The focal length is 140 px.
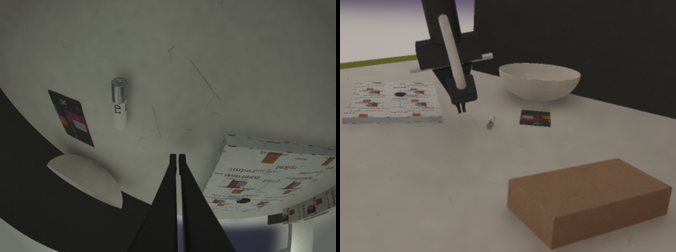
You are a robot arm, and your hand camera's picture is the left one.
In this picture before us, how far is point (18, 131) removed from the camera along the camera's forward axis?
0.30 meters

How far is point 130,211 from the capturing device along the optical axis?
55.3 cm

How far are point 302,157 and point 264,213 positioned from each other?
34.4 cm

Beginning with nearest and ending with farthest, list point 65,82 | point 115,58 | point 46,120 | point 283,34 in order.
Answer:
point 283,34, point 115,58, point 65,82, point 46,120

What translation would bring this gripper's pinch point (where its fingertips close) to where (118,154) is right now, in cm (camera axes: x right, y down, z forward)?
(-7.2, 1.0, 5.3)

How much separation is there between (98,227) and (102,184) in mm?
438

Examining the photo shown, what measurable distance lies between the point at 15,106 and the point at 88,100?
305 millimetres

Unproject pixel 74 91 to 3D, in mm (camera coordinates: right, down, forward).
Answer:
(-83, -31, 103)

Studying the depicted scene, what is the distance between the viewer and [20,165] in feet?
0.91

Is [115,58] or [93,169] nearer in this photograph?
[115,58]

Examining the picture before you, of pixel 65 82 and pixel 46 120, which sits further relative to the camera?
pixel 46 120

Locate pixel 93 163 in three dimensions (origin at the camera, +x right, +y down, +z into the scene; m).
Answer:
(-0.128, 0.064, 0.210)

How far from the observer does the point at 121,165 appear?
0.20 meters

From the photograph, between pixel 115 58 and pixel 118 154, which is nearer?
pixel 115 58

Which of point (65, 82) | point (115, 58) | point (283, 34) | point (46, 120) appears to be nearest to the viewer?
point (283, 34)

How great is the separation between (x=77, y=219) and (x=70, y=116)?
19.50 inches

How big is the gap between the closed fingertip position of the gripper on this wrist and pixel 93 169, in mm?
153

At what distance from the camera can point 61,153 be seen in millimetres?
421

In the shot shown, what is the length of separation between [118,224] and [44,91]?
0.60 m

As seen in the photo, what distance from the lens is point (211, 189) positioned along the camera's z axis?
15.7 centimetres

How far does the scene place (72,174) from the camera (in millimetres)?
161

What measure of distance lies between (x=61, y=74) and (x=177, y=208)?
1.372ft

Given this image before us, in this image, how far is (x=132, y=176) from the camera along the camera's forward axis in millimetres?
222

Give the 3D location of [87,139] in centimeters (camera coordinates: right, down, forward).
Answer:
(-10.6, 1.8, 16.3)

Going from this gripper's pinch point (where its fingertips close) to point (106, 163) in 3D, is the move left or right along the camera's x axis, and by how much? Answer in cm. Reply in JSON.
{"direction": "left", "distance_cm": 11.0}

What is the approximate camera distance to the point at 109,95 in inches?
3.84

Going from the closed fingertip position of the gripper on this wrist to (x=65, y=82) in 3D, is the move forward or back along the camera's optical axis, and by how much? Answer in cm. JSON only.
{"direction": "back", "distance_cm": 2.0}
